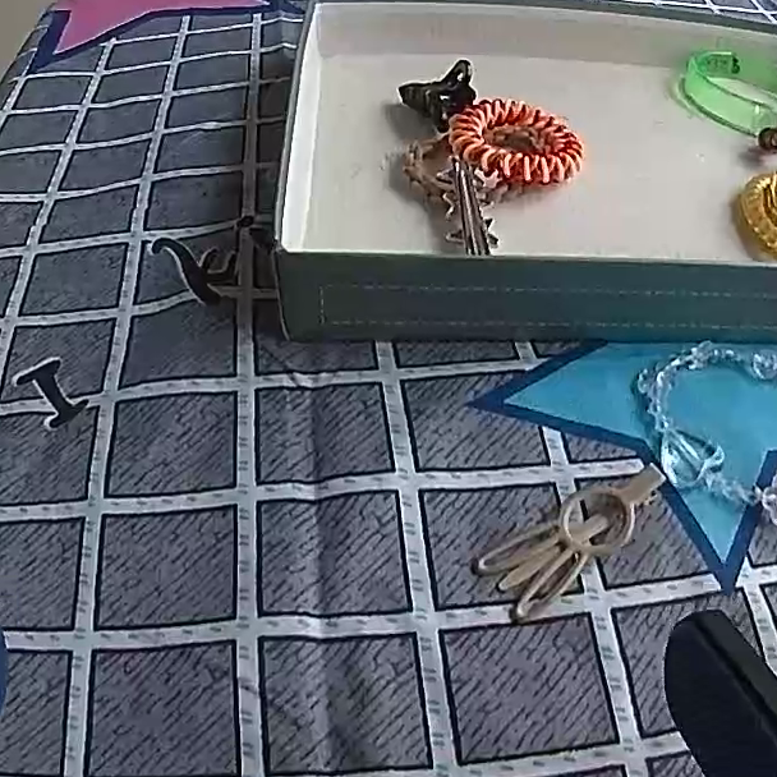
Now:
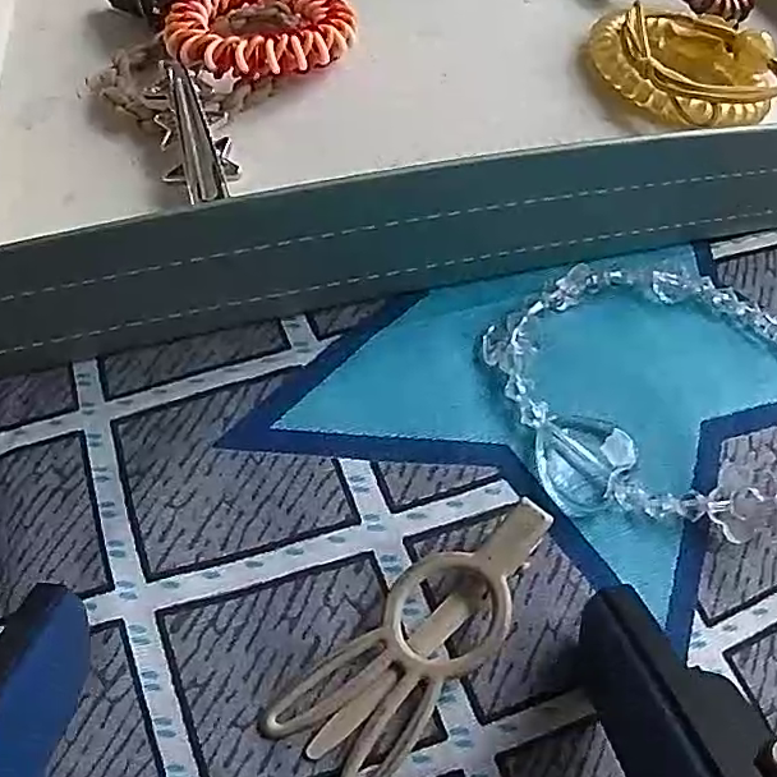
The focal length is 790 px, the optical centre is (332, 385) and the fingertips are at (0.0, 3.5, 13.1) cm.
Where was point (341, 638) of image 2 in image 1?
[529, 525]
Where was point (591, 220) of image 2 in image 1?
[719, 313]
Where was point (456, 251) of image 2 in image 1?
[631, 317]
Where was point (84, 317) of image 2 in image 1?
[392, 311]
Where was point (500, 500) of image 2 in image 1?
[635, 469]
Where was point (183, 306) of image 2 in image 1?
[455, 317]
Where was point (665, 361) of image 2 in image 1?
[752, 411]
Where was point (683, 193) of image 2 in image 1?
out of view
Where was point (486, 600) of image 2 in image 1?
[618, 520]
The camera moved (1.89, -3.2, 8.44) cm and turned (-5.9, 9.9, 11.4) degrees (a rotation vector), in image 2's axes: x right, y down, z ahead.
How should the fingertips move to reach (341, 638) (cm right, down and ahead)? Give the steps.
Match in image 1: (529, 525)
Lens distortion: small
With the camera's turn undone = (529, 525) rotated by (5.9, -9.9, -11.4) degrees = (403, 413)
Disparity in y = 413 − 638 = -225 px
Pixels from centre = 413 − 385 = 28 px
Depth = (focal length × move down − pixels from centre × move ahead) ÷ disparity = (790 × (-3.2) − 28 × 8.44) ÷ (-225) = (-2528 − 236.32) ÷ (-225) = -2764.32 ÷ (-225) = 12.3 cm
Right of the camera ≈ 0.2 cm
Down from the camera ≈ 4.1 cm
From the fingertips = (right, down, depth) − fingertips = (0.2, 4.1, 12.3) − (0.0, 3.5, 13.1) = (0.2, 0.6, -0.8) cm
Would closing now pinch that exact spot? yes
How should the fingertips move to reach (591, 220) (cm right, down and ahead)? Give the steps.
Match in image 1: (719, 313)
Lens distortion: too large to triangulate
Estimated depth ≈ 15.3 cm
Right of the camera ≈ 5.3 cm
Down from the camera ≈ -3.4 cm
From the fingertips = (right, down, depth) − fingertips = (5.3, -3.4, 15.3) − (0.0, 3.5, 13.1) = (5.3, -6.9, 2.2) cm
Would closing now pinch that exact spot? no
